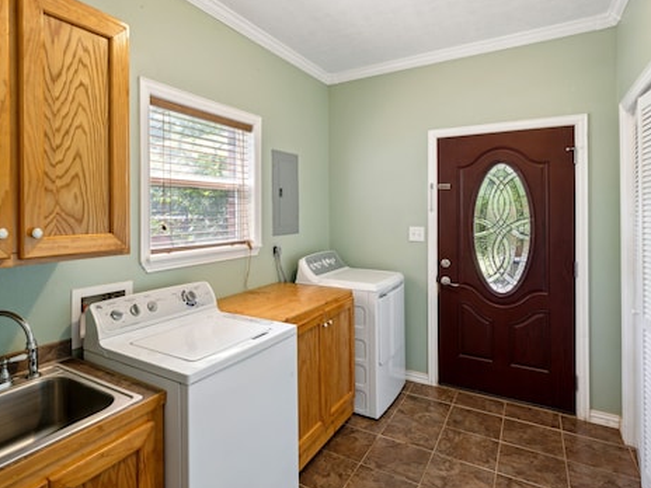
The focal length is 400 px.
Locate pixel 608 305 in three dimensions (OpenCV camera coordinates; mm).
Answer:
(1811, 384, 2827)

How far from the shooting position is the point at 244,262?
2.66 meters

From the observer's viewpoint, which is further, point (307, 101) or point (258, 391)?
point (307, 101)

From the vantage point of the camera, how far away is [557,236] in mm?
2932

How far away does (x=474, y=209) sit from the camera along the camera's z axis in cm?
315

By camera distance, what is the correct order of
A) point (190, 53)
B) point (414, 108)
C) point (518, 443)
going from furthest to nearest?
point (414, 108), point (518, 443), point (190, 53)

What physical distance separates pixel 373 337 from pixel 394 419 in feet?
1.93

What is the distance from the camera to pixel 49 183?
1.17 m

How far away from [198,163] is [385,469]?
6.63 feet

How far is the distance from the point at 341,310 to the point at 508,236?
55.7 inches

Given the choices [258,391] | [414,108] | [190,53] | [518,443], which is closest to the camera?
[258,391]

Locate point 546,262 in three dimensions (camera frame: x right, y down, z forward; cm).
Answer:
(152, 12, 298)

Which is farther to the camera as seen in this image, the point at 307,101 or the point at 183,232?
the point at 307,101

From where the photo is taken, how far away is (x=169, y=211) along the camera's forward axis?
2.08 m

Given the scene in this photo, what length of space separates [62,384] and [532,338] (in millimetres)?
2950

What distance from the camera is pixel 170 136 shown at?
2056 millimetres

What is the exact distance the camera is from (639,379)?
7.82 ft

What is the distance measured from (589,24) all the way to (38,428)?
372 centimetres

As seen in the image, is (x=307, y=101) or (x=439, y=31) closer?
(x=439, y=31)

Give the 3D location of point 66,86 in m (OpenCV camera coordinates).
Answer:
(-0.86, -0.52, 1.20)

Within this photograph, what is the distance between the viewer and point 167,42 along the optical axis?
1.99 m

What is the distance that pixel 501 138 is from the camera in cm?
302

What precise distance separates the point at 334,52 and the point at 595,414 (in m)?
3.14
